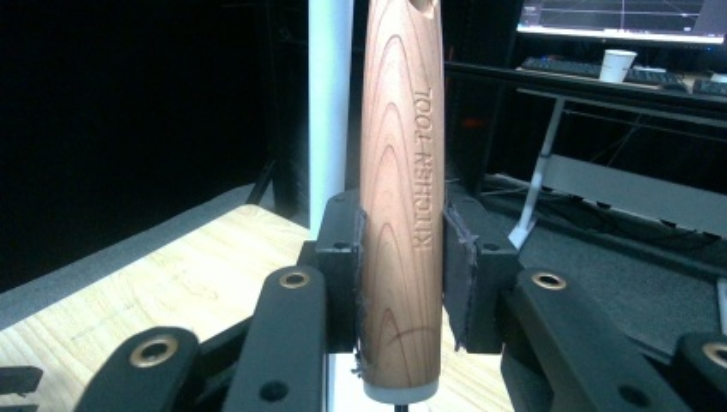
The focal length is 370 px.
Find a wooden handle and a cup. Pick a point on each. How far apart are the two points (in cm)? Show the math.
Wooden handle: pixel (402, 133), depth: about 9.2 cm
Cup: pixel (616, 57), depth: about 100.4 cm
Gap across the image: about 78.5 cm
Depth gap = 100.4 - 9.2 = 91.2 cm
Straight-line distance = sqrt(gap across the image^2 + depth gap^2) = sqrt(78.5^2 + 91.2^2) = 120.3 cm
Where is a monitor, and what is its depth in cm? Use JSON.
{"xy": [683, 21], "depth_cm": 112.1}
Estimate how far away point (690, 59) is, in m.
1.273
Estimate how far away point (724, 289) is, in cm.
140.7
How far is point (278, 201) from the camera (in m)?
1.736
